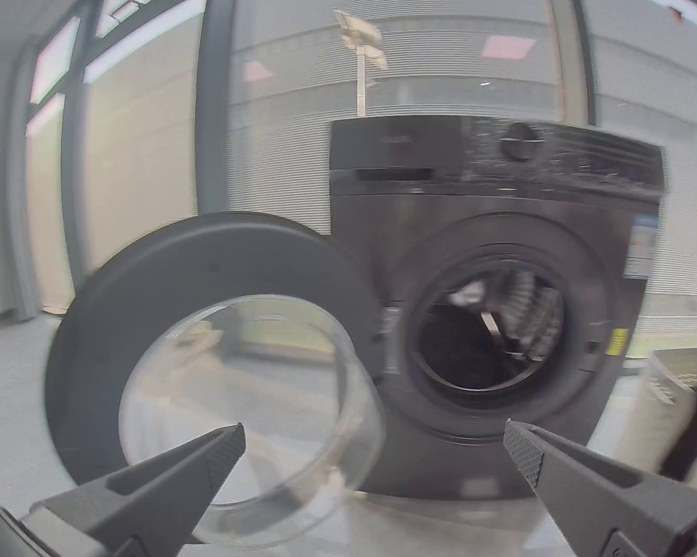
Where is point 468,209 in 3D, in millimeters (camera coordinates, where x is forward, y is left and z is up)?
(386, -179, 105)

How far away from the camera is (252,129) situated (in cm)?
112.2

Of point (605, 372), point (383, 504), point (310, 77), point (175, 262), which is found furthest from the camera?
point (310, 77)

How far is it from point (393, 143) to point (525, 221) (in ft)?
0.771

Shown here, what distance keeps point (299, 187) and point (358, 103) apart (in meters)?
0.414

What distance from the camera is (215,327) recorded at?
10.34 inches

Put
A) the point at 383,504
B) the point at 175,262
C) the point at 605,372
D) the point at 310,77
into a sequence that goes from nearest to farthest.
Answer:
the point at 175,262 < the point at 605,372 < the point at 383,504 < the point at 310,77

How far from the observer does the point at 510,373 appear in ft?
1.757

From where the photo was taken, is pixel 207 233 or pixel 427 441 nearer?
pixel 207 233

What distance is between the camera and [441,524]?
491mm

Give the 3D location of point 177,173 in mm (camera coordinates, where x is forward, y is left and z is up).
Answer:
(1116, 784, 483)

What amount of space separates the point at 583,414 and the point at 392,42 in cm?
134.8

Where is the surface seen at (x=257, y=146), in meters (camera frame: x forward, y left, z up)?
(1.131, 0.405, 0.584)

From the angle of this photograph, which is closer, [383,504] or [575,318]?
[575,318]

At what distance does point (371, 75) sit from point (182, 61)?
90.4 centimetres

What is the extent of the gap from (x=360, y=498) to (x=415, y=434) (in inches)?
10.93

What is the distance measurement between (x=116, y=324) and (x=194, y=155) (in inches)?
45.06

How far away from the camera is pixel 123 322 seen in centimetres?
20.3

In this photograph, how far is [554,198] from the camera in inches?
13.52

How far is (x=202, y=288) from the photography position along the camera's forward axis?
0.810 ft

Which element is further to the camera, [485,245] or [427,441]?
[427,441]

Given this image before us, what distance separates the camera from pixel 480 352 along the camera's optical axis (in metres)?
0.600

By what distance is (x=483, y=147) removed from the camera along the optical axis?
355 millimetres
